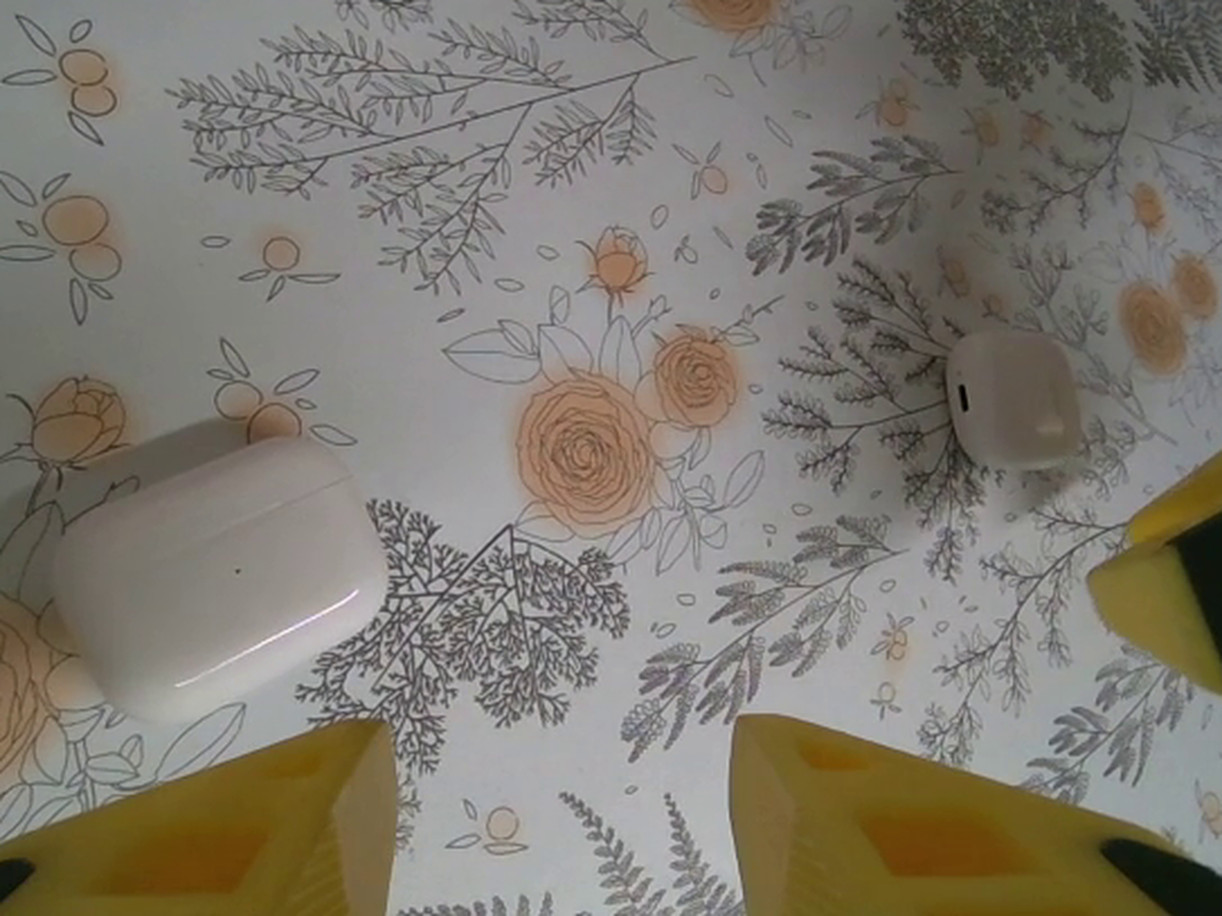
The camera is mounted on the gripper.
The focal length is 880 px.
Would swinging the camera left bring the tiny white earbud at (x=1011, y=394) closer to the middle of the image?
no
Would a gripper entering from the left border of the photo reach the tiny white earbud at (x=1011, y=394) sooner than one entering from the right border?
no
